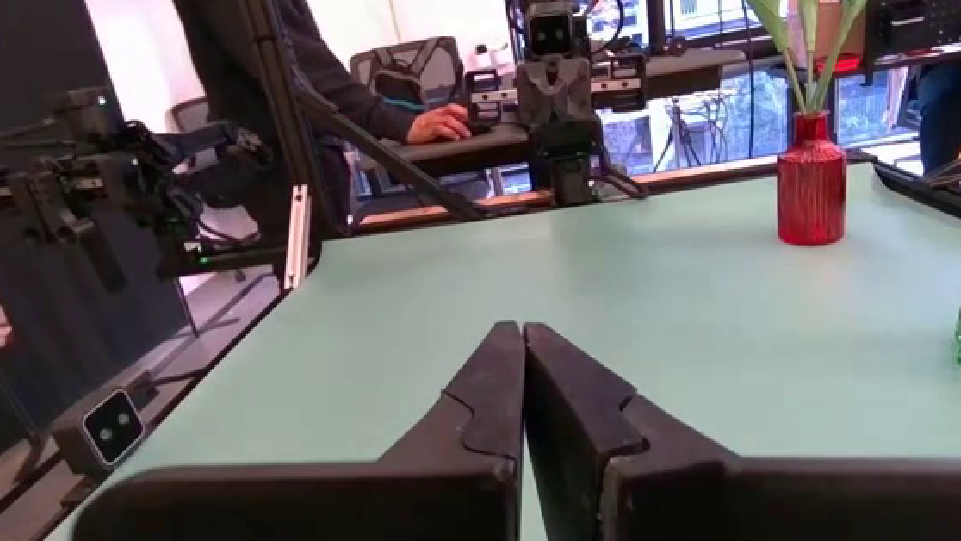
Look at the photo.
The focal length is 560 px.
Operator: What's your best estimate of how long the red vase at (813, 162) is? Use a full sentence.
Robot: The estimate for the length of the red vase at (813, 162) is 12.5 centimeters.
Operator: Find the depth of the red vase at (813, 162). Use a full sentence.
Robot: The red vase at (813, 162) lies at roughly 52.1 centimeters from the camera.
